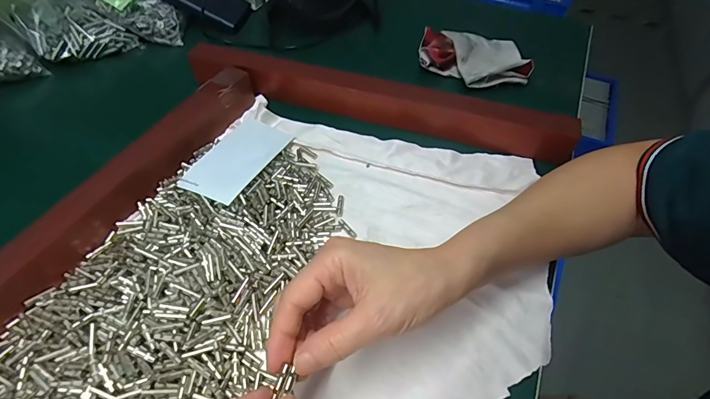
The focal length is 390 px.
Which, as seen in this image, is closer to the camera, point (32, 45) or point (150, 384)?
point (150, 384)

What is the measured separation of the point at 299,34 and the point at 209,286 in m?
0.347

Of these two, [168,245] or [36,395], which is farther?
[168,245]

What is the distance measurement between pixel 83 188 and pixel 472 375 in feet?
1.130

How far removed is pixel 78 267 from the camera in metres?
0.301

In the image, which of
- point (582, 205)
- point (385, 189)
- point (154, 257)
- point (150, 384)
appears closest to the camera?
point (150, 384)

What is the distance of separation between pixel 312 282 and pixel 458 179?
0.195m

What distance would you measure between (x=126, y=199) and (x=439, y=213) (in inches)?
10.56

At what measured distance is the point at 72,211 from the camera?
328 mm

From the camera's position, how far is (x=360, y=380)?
0.852ft

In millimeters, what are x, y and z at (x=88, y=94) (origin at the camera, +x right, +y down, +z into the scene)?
(-330, -130, 488)

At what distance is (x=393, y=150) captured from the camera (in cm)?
38.0

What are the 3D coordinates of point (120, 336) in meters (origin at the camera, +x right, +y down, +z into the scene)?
(-0.154, 0.090, 0.259)

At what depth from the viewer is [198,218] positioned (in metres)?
0.318

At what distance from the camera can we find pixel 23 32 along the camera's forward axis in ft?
1.426

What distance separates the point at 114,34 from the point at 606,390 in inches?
45.60

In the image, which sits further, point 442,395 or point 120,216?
point 120,216

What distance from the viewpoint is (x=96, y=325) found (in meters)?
0.267

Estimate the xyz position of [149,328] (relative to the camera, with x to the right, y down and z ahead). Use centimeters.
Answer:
(-13.5, 8.5, 26.0)

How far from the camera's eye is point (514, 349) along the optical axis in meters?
0.269

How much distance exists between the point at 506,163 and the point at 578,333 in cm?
75.3

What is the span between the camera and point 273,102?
417 mm

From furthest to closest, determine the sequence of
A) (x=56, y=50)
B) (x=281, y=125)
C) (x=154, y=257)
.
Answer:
1. (x=56, y=50)
2. (x=281, y=125)
3. (x=154, y=257)
